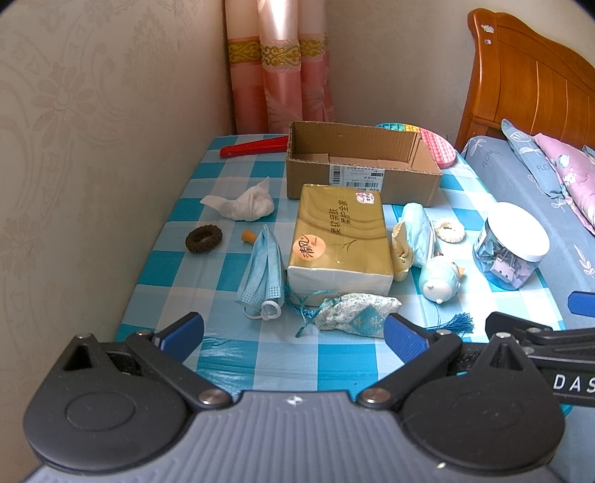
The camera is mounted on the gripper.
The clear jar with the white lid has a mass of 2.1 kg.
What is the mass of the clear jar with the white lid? 2.1 kg
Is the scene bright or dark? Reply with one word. Bright
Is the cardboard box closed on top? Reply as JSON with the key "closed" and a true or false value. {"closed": false}
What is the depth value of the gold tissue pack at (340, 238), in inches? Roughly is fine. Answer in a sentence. Seen from the camera, the gold tissue pack at (340, 238) lies at a depth of 10 inches.
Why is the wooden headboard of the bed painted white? The headboard isn't white; it is an orange-brown wood colour.
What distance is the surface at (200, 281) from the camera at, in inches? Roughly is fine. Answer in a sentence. Along the camera's viewing axis, the surface at (200, 281) is 12 inches out.
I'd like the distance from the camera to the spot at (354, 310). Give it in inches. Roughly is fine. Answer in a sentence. Along the camera's viewing axis, the spot at (354, 310) is 9 inches out.
